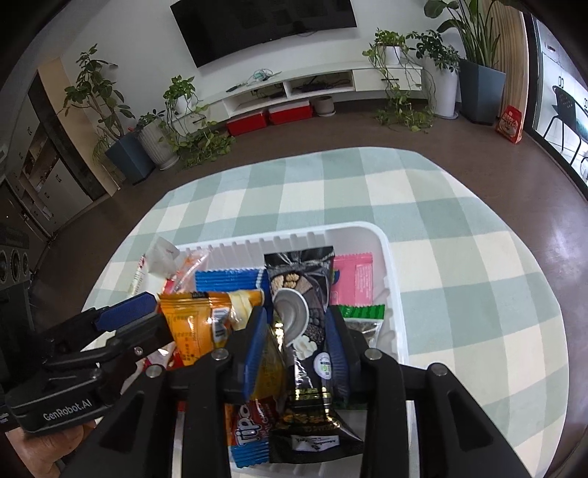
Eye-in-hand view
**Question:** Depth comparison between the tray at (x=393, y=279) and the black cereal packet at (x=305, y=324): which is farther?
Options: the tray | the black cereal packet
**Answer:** the tray

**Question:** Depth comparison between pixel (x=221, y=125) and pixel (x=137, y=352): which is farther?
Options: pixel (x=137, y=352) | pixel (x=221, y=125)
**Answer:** pixel (x=221, y=125)

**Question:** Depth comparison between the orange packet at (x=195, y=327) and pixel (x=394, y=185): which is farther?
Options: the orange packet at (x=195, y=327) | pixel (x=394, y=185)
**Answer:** pixel (x=394, y=185)

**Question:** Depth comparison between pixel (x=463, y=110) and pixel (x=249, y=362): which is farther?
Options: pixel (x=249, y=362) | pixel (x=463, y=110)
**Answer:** pixel (x=463, y=110)

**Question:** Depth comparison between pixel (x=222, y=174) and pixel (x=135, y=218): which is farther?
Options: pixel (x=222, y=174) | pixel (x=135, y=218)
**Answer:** pixel (x=135, y=218)

